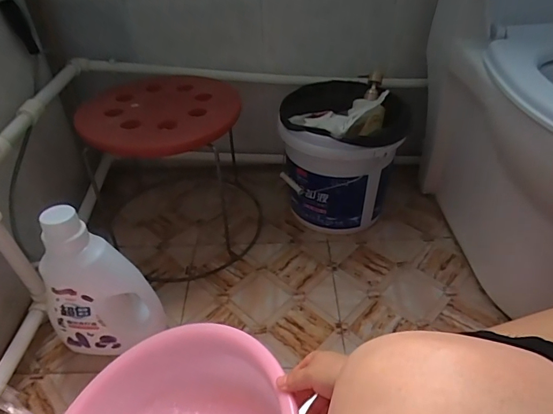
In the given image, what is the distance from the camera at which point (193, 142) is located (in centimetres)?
68.7

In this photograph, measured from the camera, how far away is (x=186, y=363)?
0.583m

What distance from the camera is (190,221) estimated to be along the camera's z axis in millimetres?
965

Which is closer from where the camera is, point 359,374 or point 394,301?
point 359,374

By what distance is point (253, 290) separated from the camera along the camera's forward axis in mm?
811

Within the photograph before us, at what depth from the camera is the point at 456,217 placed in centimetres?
89.0

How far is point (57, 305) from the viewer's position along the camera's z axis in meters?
0.615

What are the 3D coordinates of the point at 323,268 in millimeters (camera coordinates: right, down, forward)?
(98, 129, 849)

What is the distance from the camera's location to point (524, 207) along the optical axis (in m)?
0.602

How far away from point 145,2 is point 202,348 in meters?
0.684

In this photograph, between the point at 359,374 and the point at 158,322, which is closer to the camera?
the point at 359,374

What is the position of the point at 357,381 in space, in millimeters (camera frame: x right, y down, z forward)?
(42, 90, 208)

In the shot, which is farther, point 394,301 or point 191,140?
point 394,301

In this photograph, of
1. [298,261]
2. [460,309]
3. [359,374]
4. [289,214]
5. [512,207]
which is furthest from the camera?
[289,214]

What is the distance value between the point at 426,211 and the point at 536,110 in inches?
18.20

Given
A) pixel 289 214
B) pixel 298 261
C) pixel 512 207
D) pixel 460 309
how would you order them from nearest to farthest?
pixel 512 207 < pixel 460 309 < pixel 298 261 < pixel 289 214

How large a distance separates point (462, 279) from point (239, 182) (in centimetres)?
57.4

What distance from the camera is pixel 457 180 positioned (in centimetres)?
85.3

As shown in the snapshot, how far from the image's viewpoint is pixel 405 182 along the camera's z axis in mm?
1090

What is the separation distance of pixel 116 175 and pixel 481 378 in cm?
97.4

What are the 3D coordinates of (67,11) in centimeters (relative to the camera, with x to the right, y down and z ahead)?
(-42.9, -40.1, 82.9)

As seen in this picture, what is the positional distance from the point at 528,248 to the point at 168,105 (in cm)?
66.6

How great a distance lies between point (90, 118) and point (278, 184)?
1.517 feet
